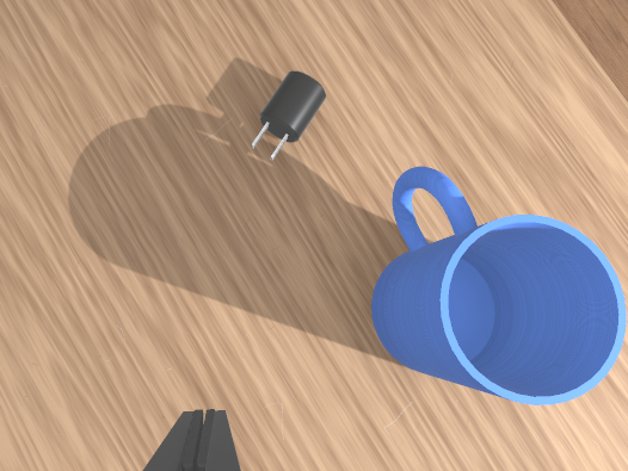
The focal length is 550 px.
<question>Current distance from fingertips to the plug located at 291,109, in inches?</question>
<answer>Around 8.2 inches to the plug located at 291,109.</answer>
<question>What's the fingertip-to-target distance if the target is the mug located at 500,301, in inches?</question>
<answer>Around 9.0 inches to the mug located at 500,301.</answer>
